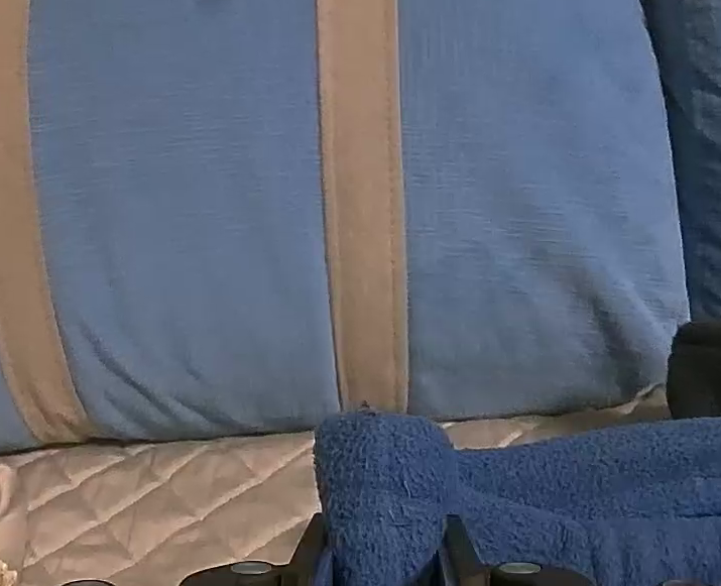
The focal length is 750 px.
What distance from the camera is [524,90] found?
0.370m

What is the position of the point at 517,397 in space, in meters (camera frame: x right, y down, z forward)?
(0.087, 0.058, 0.403)

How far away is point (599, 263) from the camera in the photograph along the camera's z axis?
14.78 inches

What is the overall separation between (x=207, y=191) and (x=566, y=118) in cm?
18.8

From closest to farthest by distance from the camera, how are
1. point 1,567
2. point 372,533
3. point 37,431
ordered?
point 372,533
point 1,567
point 37,431

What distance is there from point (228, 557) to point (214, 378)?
0.097 m

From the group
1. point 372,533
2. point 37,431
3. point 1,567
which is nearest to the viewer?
point 372,533

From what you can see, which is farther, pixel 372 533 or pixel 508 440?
pixel 508 440

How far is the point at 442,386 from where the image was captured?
0.402m

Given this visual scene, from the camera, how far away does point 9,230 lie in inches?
14.37

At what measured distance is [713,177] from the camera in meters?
0.382

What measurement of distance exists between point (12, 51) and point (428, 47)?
221 mm

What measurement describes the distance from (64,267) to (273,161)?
0.123 meters

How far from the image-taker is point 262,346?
390mm

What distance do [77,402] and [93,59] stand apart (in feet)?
0.623

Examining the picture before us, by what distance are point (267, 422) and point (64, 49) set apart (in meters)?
0.236

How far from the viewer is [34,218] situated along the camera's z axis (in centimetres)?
36.5

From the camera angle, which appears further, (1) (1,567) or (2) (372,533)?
(1) (1,567)

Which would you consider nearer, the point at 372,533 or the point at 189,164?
the point at 372,533

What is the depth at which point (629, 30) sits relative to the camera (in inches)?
15.07

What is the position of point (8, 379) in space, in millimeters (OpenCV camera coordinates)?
(-200, 45, 385)

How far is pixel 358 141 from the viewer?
0.368 metres

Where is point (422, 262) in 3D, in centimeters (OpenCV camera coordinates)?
(3.1, -1.6, 37.7)
